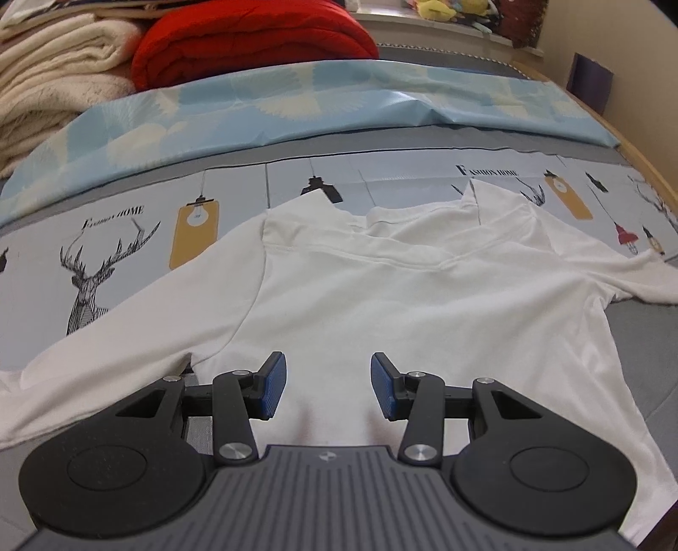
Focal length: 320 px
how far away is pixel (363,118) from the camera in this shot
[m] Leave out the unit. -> 0.517
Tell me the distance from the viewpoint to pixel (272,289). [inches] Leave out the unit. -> 12.6
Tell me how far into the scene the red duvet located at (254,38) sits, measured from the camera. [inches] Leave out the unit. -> 19.4
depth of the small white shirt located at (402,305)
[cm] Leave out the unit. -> 30.9
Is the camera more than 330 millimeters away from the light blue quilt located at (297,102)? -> Yes.
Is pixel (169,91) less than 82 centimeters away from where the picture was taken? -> Yes.
